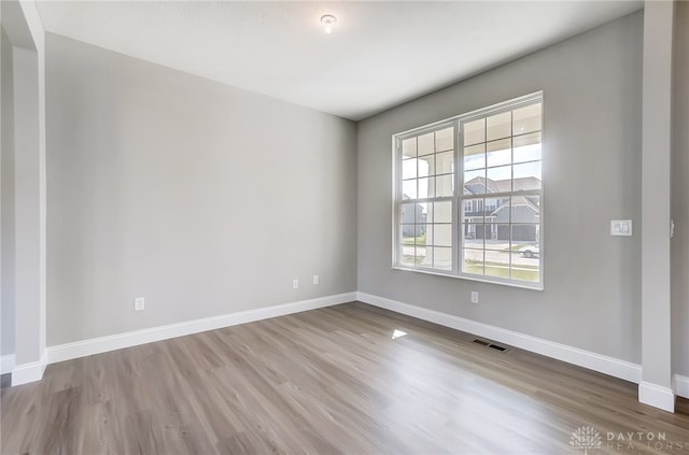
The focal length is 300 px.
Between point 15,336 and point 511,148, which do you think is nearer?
point 15,336

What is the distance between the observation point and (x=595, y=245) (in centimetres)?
253

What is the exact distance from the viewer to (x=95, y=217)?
2.82 m

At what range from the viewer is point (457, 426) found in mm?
1812

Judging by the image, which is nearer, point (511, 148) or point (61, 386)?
point (61, 386)

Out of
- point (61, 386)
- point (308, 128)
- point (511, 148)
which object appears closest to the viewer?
point (61, 386)

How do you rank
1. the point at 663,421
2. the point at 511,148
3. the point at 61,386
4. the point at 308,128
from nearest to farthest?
the point at 663,421 < the point at 61,386 < the point at 511,148 < the point at 308,128

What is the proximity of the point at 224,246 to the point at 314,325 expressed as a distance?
1.42 metres

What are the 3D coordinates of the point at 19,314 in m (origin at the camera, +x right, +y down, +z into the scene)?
(-2.46, 0.66, 2.30)

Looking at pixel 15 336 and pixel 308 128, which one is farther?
pixel 308 128

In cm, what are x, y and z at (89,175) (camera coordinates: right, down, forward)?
(-234, -48, 279)

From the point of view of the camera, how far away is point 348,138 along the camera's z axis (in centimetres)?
479

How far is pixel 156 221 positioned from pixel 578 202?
3988 millimetres

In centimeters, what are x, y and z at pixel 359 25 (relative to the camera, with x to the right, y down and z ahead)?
(12, -165, 247)

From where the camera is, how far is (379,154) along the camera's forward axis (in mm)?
4527

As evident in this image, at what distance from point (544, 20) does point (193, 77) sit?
338 centimetres

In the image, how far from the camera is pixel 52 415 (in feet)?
6.28

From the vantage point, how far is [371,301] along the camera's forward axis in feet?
15.1

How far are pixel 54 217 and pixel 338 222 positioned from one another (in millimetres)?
3184

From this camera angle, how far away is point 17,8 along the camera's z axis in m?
1.92

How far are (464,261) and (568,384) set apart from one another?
1472 mm

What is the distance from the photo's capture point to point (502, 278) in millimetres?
3164

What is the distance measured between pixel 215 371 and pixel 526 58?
158 inches
